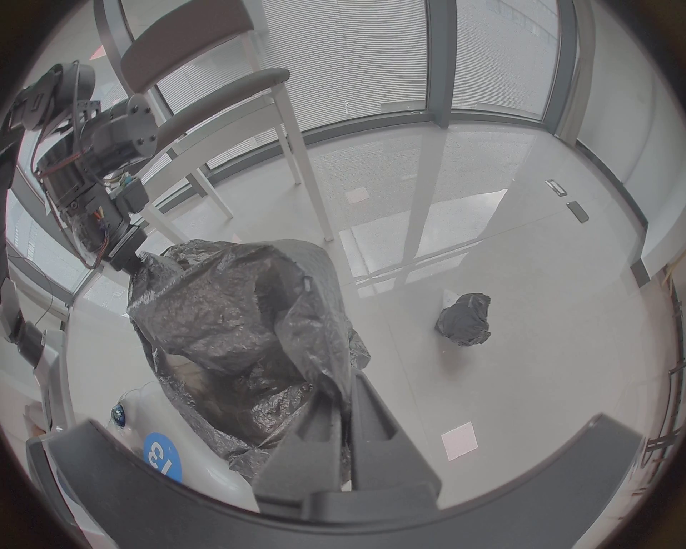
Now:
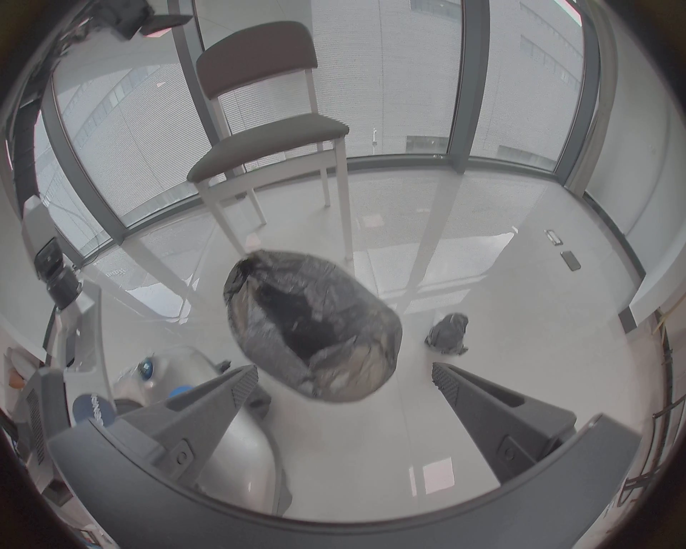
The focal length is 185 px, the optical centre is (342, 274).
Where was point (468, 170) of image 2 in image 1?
[452, 124]
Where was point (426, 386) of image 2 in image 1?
[443, 384]
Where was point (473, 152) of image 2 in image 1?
[454, 106]
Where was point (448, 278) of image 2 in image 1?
[450, 247]
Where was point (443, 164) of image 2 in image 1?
[424, 120]
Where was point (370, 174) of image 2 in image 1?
[343, 143]
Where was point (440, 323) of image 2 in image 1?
[454, 306]
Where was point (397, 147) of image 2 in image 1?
[371, 109]
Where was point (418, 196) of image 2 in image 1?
[401, 158]
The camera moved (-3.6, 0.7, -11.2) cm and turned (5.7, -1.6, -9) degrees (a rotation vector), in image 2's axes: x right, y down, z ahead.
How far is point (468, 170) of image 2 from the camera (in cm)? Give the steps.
Match in image 1: (452, 124)
Lens distortion: too large to triangulate
Depth by eye ≈ 107.4 cm
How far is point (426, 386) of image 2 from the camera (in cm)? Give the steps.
Match in image 1: (443, 384)
Lens distortion: too large to triangulate
Depth by eye ≈ 41.7 cm
